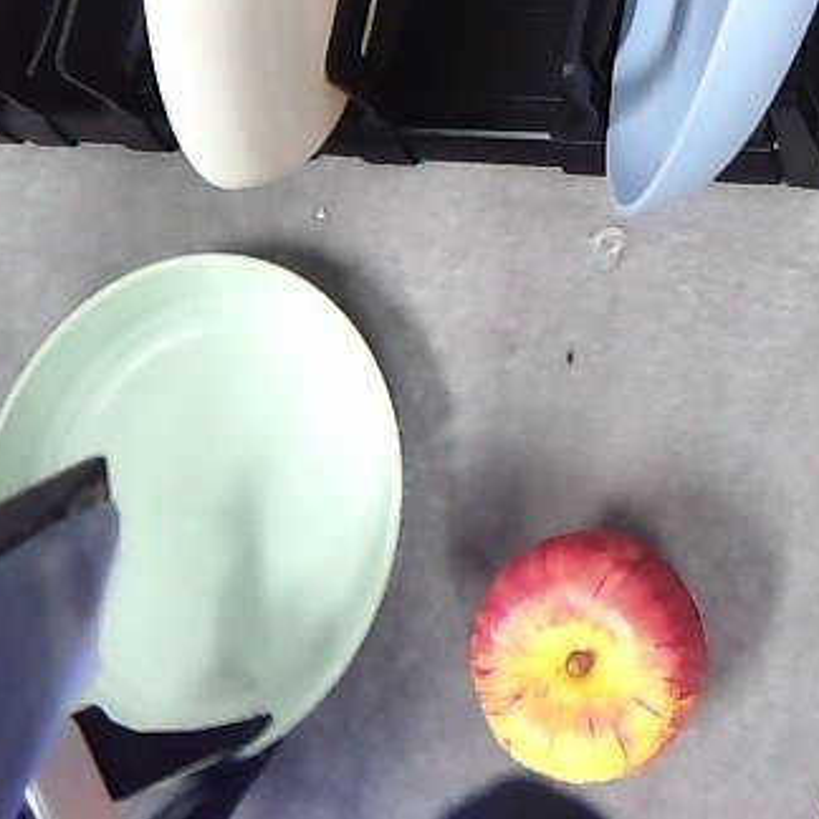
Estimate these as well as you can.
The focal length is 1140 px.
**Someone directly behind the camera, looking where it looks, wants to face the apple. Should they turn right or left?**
right

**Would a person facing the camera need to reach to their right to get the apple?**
no

